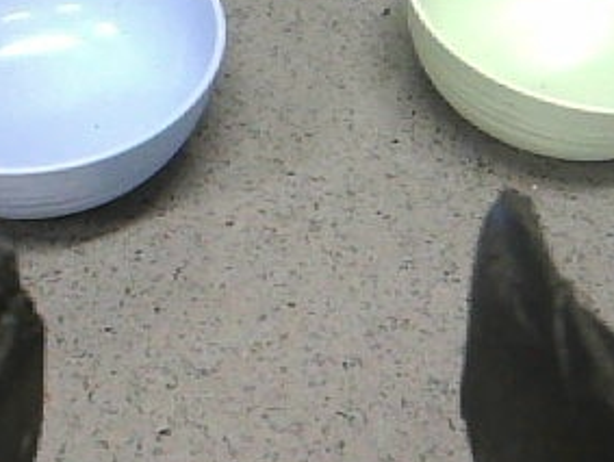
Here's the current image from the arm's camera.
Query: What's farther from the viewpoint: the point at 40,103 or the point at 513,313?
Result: The point at 40,103.
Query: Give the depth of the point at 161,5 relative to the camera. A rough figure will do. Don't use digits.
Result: Four hundred one millimetres.
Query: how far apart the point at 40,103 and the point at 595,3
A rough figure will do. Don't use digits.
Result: Two hundred thirty-seven millimetres.
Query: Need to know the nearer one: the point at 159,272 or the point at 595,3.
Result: The point at 159,272.
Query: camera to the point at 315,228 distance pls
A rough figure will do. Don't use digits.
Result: Three hundred eighty-nine millimetres.
